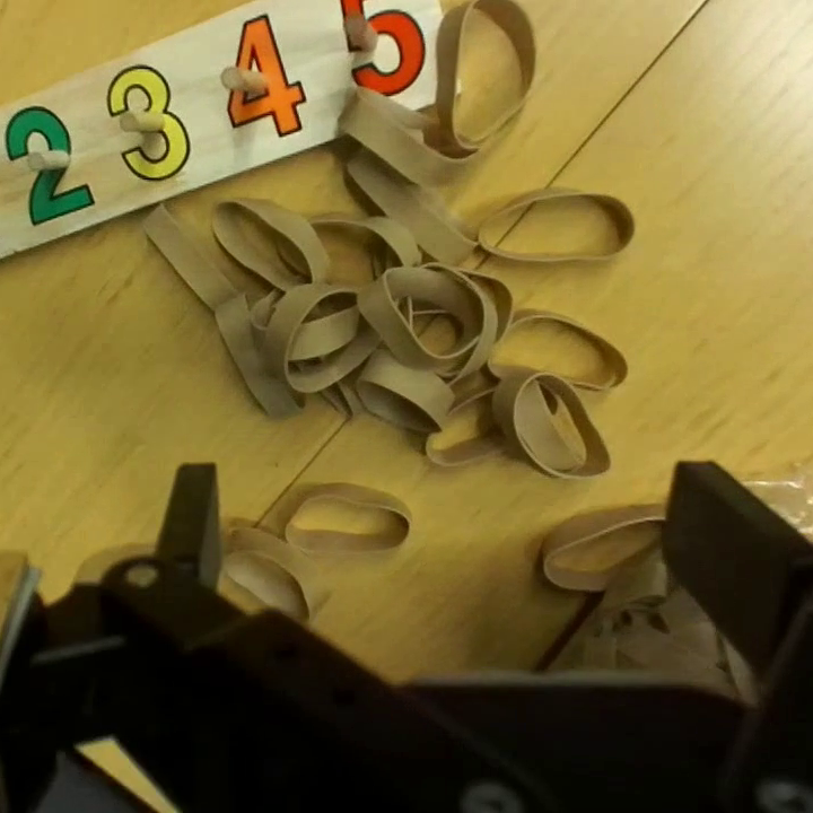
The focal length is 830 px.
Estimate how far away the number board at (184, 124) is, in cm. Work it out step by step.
True span ≈ 5.2 cm
Opposite edges: (155, 44), (206, 183)
Span in pixels = √((206 − 155)² + (183 − 44)²) = 148 px
Depth = focal length × true span / span in pixels = 830 × 5.2 / 148 = 29.2 cm
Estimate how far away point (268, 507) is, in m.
0.35
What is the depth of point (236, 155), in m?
0.30
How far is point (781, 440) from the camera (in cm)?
30.7
